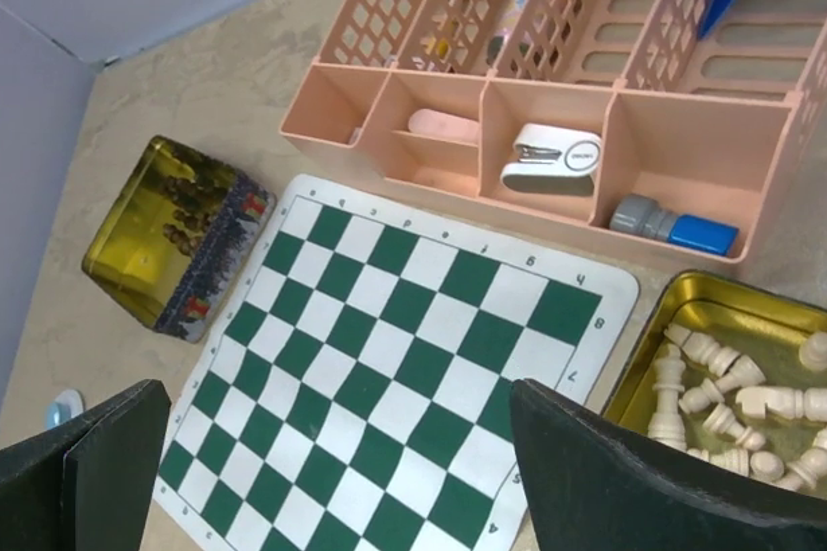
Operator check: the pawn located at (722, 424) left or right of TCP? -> right
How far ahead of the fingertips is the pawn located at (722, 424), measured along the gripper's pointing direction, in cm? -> 7.0 cm
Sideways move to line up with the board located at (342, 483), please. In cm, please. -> right: 0.1 cm
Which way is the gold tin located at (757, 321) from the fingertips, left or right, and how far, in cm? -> right: 23.0 cm
